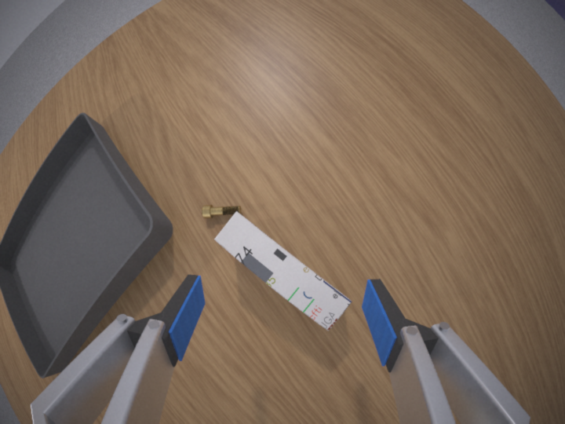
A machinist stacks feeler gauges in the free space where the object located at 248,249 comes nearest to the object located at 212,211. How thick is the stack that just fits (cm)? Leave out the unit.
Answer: 1.1
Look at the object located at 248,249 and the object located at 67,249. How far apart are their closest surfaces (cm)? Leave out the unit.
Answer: 6.4
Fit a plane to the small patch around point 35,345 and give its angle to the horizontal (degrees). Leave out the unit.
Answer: 90
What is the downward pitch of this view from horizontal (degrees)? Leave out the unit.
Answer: 78
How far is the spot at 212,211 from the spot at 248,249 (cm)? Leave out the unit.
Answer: 7.1
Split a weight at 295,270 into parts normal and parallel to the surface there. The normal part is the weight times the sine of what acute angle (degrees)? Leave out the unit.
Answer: 90
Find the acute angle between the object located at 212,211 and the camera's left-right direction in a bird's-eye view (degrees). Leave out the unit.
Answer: 2
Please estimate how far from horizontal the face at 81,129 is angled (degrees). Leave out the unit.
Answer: 90
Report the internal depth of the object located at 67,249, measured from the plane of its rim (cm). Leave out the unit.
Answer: 3.5
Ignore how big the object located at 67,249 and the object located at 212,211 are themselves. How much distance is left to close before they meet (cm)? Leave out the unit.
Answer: 3.6
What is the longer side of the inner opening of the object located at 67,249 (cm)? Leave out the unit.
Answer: 28.7
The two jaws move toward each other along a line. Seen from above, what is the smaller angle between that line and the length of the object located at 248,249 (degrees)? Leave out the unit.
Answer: 37
